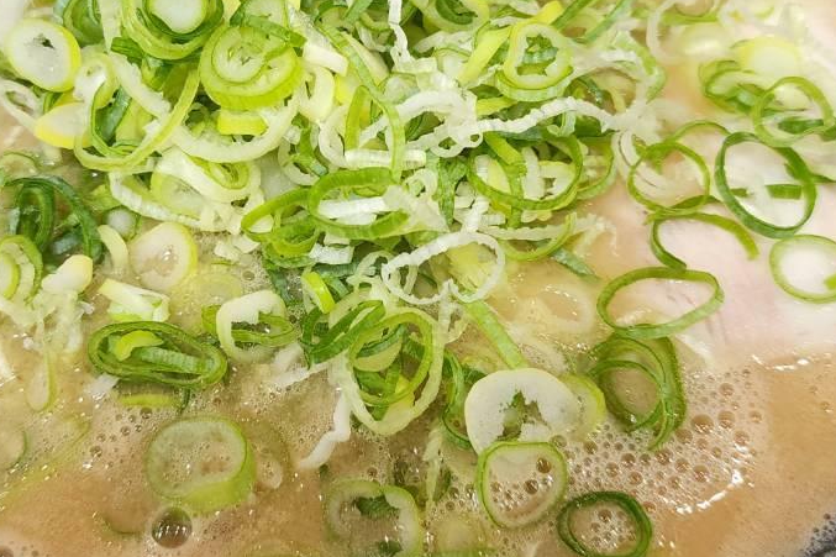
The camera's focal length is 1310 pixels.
How much distance separates the camera from the sliced scallion ring @ column 669, row 320 (centimeters)? A rough figure will do. Write numbers in words. Answer: eighteen centimetres
How far back from the lens is the cloudy tonkotsu broth (centimeters)? A rough figure will do. Write numbers in words. Answer: eighteen centimetres
